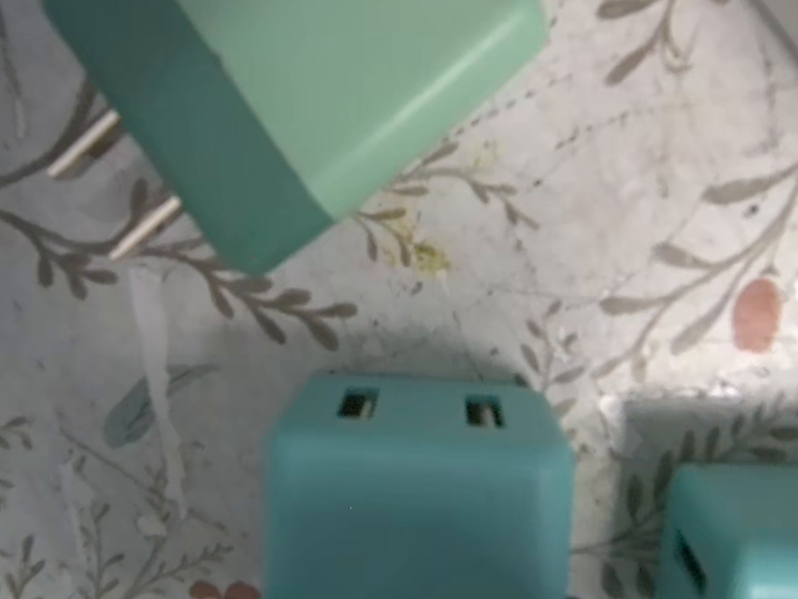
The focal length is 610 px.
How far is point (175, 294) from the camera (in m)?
0.100
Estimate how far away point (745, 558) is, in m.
0.076
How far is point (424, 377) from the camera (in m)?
0.099
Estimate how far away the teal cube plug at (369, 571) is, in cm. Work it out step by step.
Physical size ≈ 3.8 cm
Edge pixels: (262, 564), (567, 585)
Size in pixels = sqrt((567 - 262)^2 + (585 - 564)^2) = 306 px
Distance from the camera = focal length * physical size / size in pixels = 610 * 3.8 / 306 = 7.6 cm
